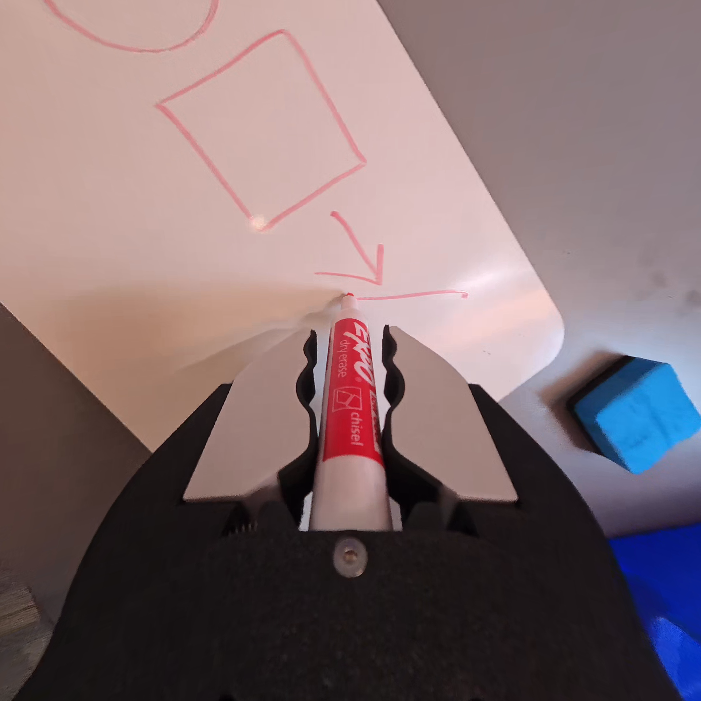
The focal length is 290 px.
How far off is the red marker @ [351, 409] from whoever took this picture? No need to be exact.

roughly 8 centimetres

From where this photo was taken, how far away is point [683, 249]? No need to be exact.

roughly 17 centimetres

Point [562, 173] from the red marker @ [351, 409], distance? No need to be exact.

roughly 18 centimetres

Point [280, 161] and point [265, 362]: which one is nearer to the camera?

point [265, 362]

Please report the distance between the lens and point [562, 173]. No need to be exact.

roughly 16 centimetres

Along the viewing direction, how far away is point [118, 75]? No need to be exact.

roughly 13 centimetres

